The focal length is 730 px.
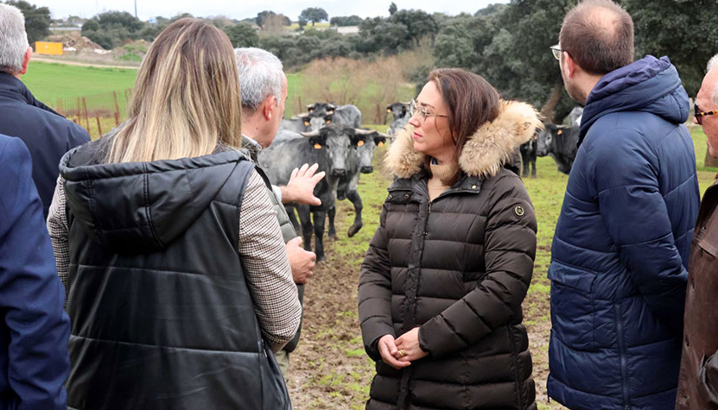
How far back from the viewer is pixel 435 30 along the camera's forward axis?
48.9 meters

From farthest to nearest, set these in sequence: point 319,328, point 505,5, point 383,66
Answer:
point 383,66 > point 505,5 > point 319,328

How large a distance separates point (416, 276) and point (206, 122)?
1162 mm

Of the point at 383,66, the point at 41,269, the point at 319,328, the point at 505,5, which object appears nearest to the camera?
the point at 41,269

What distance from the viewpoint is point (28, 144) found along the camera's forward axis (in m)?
3.32

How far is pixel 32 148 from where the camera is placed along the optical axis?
3.32 meters

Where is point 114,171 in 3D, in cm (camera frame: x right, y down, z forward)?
(-66, -9, 197)

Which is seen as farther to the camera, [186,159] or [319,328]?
[319,328]

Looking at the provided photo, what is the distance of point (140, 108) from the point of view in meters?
2.19

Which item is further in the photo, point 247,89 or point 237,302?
point 247,89

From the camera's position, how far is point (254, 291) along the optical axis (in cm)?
216

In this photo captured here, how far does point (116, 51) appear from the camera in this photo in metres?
49.3

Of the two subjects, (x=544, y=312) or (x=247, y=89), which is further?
(x=544, y=312)

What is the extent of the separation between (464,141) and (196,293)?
1411 millimetres

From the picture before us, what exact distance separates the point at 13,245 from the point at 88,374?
500mm

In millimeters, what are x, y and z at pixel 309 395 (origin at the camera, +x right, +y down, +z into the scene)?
(-365, 1417, 5390)

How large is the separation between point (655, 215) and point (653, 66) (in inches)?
23.5

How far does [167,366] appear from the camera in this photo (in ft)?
6.80

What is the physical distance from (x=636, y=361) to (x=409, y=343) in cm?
85

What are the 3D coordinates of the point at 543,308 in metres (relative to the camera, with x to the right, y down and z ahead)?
(1.90, 1.07, 7.47)

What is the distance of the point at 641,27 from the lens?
19774 millimetres

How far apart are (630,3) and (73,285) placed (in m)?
20.5

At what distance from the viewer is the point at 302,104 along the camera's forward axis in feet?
114
